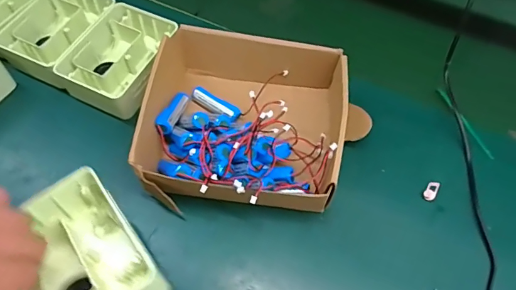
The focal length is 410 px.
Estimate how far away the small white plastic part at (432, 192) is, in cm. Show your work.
Edges: (437, 181), (426, 201)
Physical size ≈ 2.5 cm
Apparent size = √((437 − 426)² + (201 − 181)²) = 23 px
Distance from the camera = focal length × physical size ÷ apparent size = 410 × 2.5 ÷ 23 = 44.6 cm
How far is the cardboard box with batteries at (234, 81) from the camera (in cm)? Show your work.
Edges: (136, 122), (371, 122)
Physical size ≈ 27.2 cm
Apparent size = 371 − 136 = 235 px
Distance from the camera = focal length × physical size ÷ apparent size = 410 × 27.2 ÷ 235 = 47.5 cm
